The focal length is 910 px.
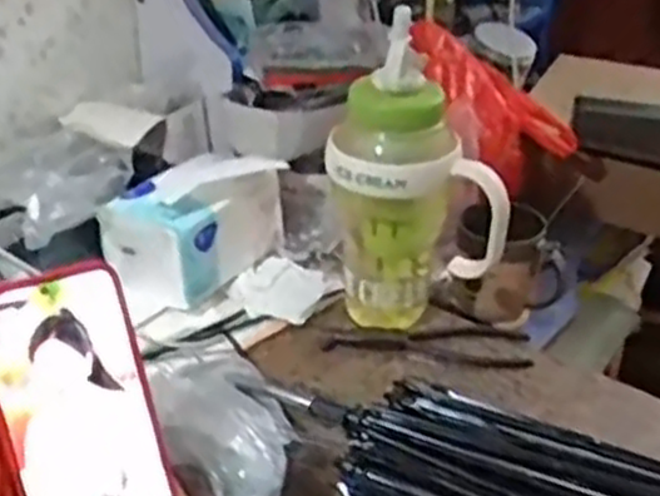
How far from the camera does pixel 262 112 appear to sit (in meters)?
0.859

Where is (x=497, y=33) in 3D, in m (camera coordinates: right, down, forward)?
(0.215, -0.275, 1.170)

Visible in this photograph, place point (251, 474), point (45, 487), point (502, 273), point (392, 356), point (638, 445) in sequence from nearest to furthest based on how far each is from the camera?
point (45, 487) < point (251, 474) < point (638, 445) < point (392, 356) < point (502, 273)

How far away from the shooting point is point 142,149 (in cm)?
92.0

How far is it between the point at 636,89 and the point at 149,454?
40.90 inches

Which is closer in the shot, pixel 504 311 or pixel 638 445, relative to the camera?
pixel 638 445

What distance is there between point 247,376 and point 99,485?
0.625ft

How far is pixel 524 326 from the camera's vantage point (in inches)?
35.93

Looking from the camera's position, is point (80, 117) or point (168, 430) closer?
point (168, 430)

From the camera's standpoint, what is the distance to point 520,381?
73.8cm

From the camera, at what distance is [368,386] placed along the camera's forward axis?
0.747 metres

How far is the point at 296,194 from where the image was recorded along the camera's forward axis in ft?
2.992

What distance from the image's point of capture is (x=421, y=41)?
1.016 metres

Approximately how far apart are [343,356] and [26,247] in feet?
0.904

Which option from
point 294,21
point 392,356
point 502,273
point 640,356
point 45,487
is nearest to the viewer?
point 45,487

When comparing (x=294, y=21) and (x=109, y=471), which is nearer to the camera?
(x=109, y=471)

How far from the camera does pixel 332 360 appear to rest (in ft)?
2.509

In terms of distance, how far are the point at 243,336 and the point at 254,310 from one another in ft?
0.097

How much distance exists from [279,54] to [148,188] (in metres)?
0.196

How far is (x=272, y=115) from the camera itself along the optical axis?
2.793ft

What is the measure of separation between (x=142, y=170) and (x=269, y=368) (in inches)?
10.92

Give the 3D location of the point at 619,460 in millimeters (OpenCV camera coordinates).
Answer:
(191, 140, 590)

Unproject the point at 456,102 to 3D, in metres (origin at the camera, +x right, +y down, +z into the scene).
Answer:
(0.130, -0.150, 0.937)
